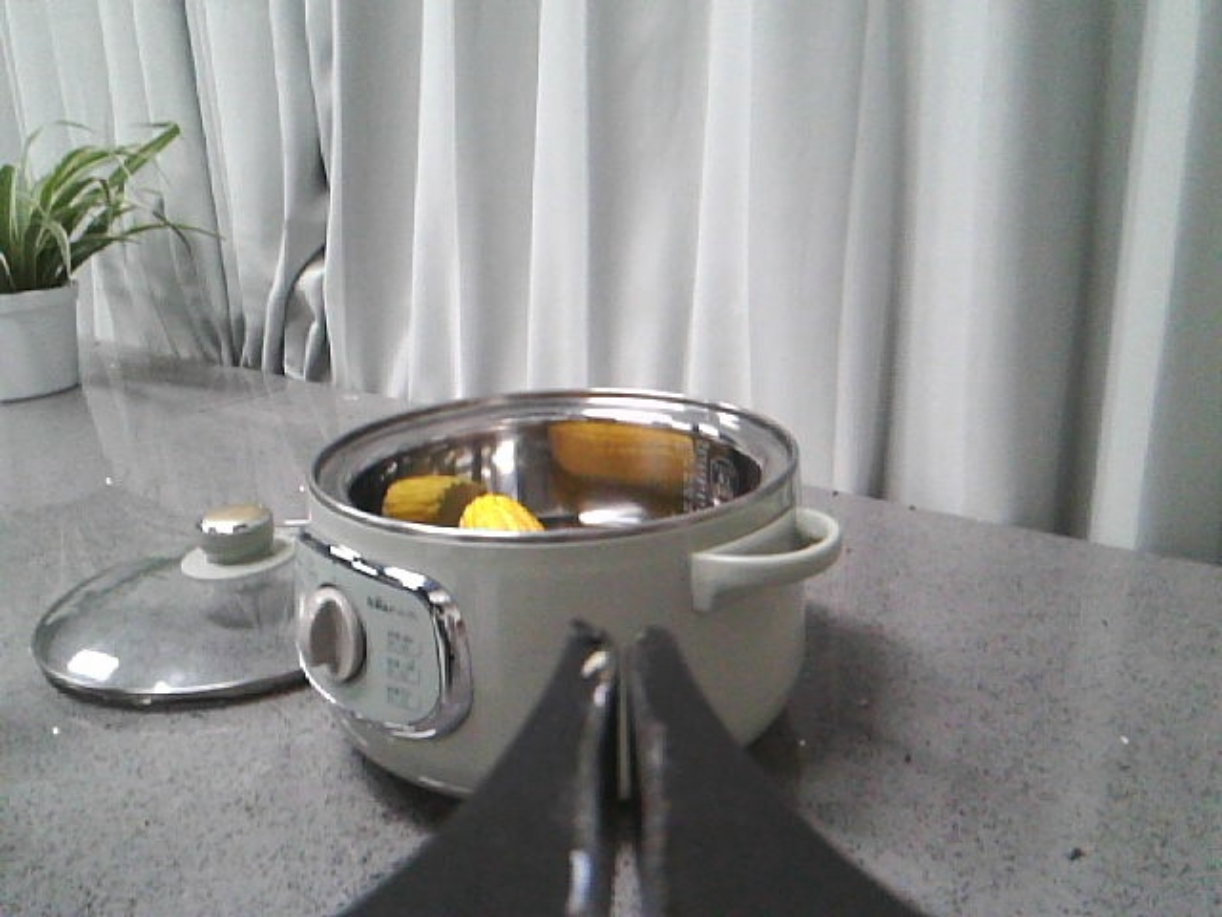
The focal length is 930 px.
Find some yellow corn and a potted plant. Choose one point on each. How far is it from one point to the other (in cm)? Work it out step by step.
Yellow corn: at (480, 509), depth ≈ 49.8 cm
Potted plant: at (48, 251), depth ≈ 118.5 cm
Gap across the image ≈ 69.8 cm
Depth gap = 118.5 − 49.8 = 68.7 cm
Straight-line distance = √(gap across the image² + depth gap²) = √(69.8² + 68.7²) = 97.9 cm
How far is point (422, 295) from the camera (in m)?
1.02
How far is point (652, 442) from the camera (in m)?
0.54
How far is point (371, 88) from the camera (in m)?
1.03
